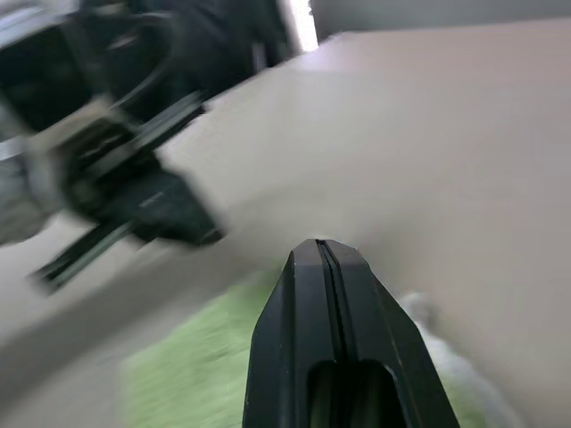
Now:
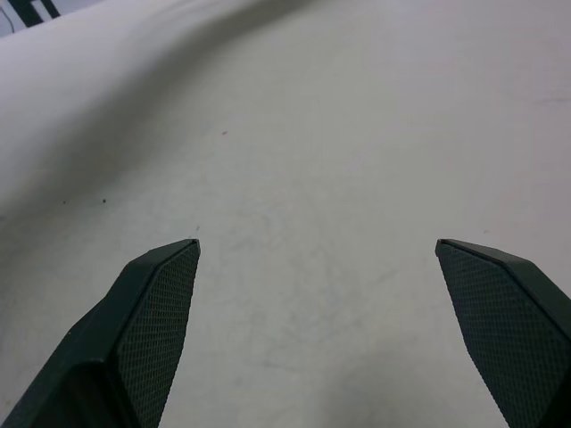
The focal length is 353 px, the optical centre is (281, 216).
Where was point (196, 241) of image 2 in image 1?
on the gripper
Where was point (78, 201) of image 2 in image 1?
[52, 375]
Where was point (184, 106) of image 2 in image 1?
[154, 255]
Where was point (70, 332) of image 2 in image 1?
on the gripper
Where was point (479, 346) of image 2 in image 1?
on the gripper
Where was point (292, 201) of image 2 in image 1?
hidden
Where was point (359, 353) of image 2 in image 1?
out of view
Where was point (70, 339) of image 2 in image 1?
on the gripper
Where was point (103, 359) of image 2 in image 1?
on the gripper
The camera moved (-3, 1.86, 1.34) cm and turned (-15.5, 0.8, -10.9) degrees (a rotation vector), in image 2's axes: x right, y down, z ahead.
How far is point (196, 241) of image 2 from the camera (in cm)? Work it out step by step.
Match in image 1: it moves with the camera, so can't triangulate
Depth by eye ≈ 9.9 cm
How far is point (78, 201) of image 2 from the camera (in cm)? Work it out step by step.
Match in image 1: (52, 375)
Lens distortion: small
Without the rotation = (52, 375) rotated by (15.5, -0.8, 10.9) degrees = (44, 229)
Disparity in x = 44 − 78 = -34 px
Pixels from centre = 44 − 281 = -237 px
Depth = (focal length × move right − pixels from centre × move ahead) / disparity = (353 × (-3) − (-237) × 1.34) / (-34) = (-1059 − (-317.58)) / (-34) = -741.42 / (-34) = 21.8 cm
